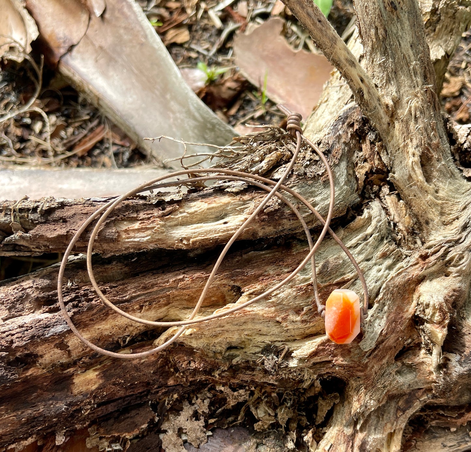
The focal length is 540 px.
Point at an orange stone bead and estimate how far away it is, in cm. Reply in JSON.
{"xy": [342, 316], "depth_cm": 21.9}
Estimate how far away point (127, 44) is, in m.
0.340
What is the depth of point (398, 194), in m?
0.253
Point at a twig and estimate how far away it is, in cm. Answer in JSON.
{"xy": [193, 144], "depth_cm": 25.6}
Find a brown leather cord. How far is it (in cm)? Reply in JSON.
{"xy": [262, 204], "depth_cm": 23.1}
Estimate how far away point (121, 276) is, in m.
0.248
